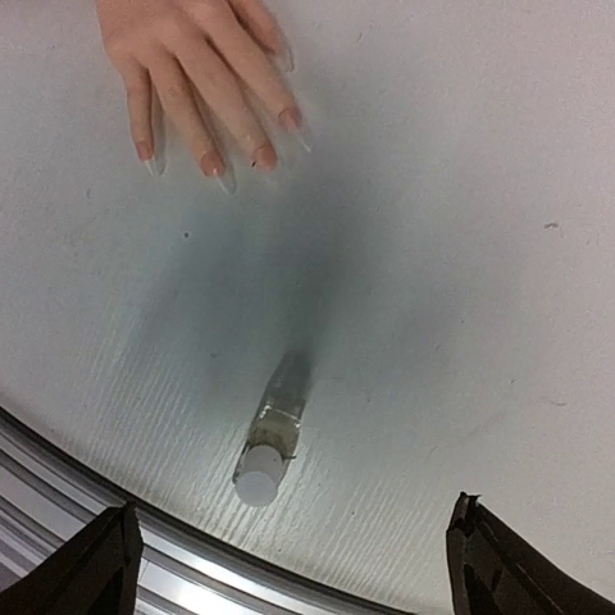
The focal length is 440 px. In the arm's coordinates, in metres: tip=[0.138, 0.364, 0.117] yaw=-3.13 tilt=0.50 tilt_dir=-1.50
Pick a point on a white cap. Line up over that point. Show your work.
White cap: pixel (268, 449)
Spot straight below the gripper: (308, 419)
Gap right in the image ≈ -0.015 m
Gap up in the image ≈ -0.003 m
Image right, in the arm's axes = (cos(yaw), sin(yaw)) = (cos(-3.13), sin(-3.13)) = (-1.000, -0.012)
Image up, in the arm's axes = (-sin(yaw), cos(yaw)) = (0.012, -1.000)
Move = gap right · image right + gap up · image up = -0.015 · (-1.000, -0.012) + (-0.003) · (0.012, -1.000) = (0.015, 0.003) m
Goal = tip + move = (0.138, 0.364) + (0.015, 0.003) = (0.153, 0.367) m
Length of the move = √(0.015² + 0.003²) = 0.015 m
Lined up already (within 0.02 m)? 0.015 < 0.02, so yes
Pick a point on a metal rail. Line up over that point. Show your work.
Metal rail: pixel (12, 475)
Spot straight below the gripper: (308, 419)
Gap right in the image ≈ -0.168 m
Gap up in the image ≈ -0.041 m
Image right, in the arm's axes = (cos(yaw), sin(yaw)) = (cos(-3.13), sin(-3.13)) = (-1.000, -0.012)
Image up, in the arm's axes = (-sin(yaw), cos(yaw)) = (0.012, -1.000)
Move = gap right · image right + gap up · image up = -0.168 · (-1.000, -0.012) + (-0.041) · (0.012, -1.000) = (0.168, 0.043) m
Goal = tip + move = (0.138, 0.364) + (0.168, 0.043) = (0.306, 0.407) m
Length of the move = √(0.168² + 0.043²) = 0.173 m
Lined up already (within 0.02 m)? 0.173 ≥ 0.02, so no
